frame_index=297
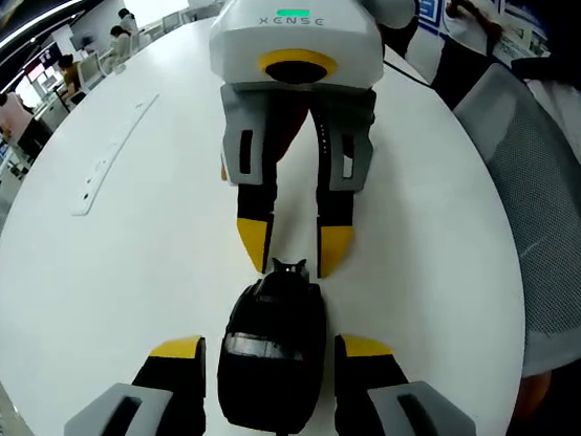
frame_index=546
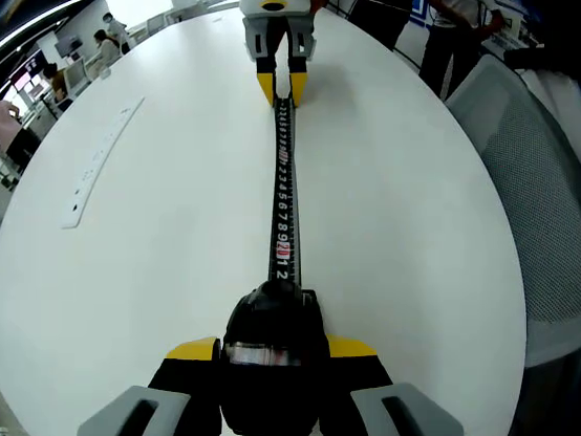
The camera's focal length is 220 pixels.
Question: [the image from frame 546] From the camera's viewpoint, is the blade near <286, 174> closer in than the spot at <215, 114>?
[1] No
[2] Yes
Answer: 2

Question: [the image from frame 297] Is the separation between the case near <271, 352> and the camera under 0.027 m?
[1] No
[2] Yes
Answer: 1

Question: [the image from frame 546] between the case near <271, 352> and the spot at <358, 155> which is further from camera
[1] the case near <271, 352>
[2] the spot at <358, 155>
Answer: 2

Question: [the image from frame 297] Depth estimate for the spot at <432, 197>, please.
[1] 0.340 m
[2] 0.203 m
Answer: 2

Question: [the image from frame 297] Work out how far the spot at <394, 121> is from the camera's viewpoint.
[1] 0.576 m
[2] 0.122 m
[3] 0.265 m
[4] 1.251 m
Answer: 3

